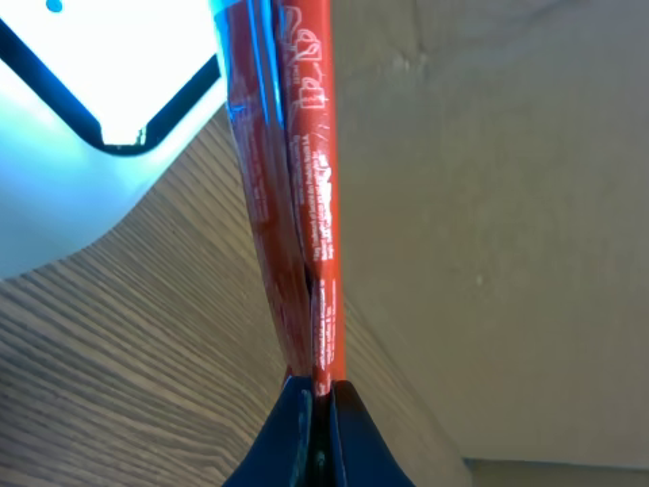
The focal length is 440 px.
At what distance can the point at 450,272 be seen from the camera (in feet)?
1.168

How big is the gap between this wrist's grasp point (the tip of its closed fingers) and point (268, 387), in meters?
0.167

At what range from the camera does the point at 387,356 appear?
16.64 inches

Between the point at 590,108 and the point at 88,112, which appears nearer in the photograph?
the point at 88,112

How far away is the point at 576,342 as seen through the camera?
0.401m

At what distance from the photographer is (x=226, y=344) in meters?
0.226

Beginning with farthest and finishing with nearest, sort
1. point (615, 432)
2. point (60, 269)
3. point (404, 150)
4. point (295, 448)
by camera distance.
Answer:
point (615, 432)
point (404, 150)
point (60, 269)
point (295, 448)

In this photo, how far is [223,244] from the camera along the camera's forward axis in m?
0.237

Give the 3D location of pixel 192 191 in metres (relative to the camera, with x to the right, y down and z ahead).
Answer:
(-0.067, -0.026, 0.222)

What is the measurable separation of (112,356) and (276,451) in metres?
0.130

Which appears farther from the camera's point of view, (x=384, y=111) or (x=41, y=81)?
(x=384, y=111)

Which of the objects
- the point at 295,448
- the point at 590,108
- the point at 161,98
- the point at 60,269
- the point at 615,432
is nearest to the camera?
the point at 295,448

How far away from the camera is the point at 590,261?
0.319 metres

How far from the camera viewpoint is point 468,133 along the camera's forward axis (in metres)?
0.257

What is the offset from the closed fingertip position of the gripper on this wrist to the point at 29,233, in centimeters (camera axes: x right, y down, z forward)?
(-7.5, -3.7, 1.6)

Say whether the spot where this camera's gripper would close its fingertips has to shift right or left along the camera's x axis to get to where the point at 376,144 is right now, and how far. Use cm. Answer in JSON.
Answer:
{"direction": "right", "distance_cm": 3.2}

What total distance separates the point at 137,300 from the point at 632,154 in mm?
273

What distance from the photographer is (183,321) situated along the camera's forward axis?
20.3cm

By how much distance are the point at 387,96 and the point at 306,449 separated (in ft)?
0.716

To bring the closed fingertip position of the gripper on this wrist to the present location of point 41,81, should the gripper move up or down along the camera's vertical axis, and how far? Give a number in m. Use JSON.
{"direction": "up", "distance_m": 0.071}

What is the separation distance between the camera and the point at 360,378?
358 millimetres

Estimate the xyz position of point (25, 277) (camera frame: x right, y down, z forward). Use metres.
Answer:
(-0.100, 0.011, 0.145)

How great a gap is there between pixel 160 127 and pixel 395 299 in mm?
310

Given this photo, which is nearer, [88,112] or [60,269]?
[88,112]

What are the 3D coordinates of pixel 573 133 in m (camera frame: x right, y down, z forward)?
(0.141, -0.062, 0.245)

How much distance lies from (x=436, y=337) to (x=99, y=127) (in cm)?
38.7

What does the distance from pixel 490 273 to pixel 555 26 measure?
0.634 ft
